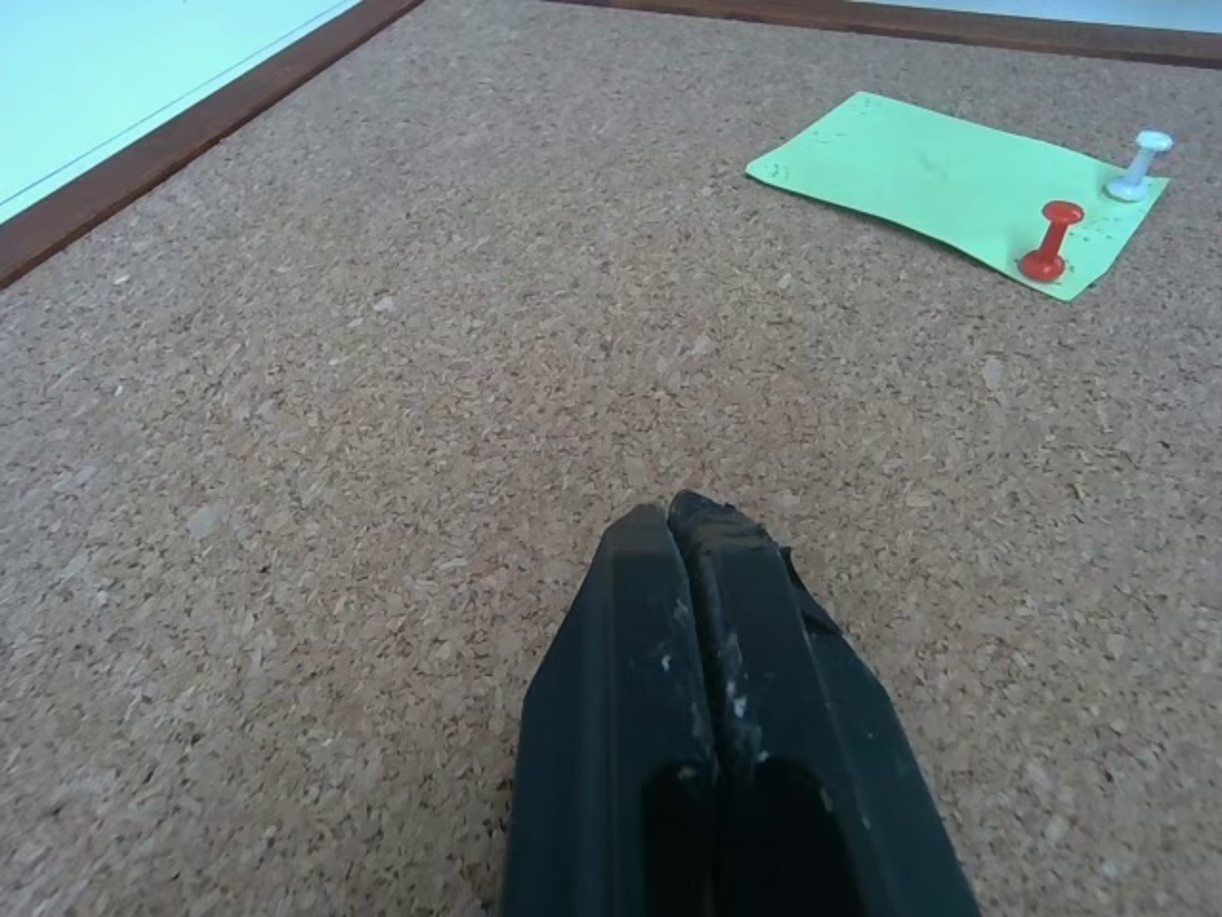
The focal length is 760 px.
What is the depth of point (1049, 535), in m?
0.106
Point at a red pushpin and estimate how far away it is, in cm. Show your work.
Location: (1049, 241)
Edge pixels: (1036, 279), (1069, 202)
Size in the image = sqrt((1069 - 1036)^2 + (279 - 202)^2) = 84 px
True size: about 1.5 cm
Distance = focal length * true size / size in the image = 760 * 1.5 / 84 = 13.6 cm
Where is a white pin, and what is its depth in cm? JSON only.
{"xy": [1144, 161], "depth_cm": 15.2}
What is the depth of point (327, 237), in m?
0.161
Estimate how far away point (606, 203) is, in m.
0.165
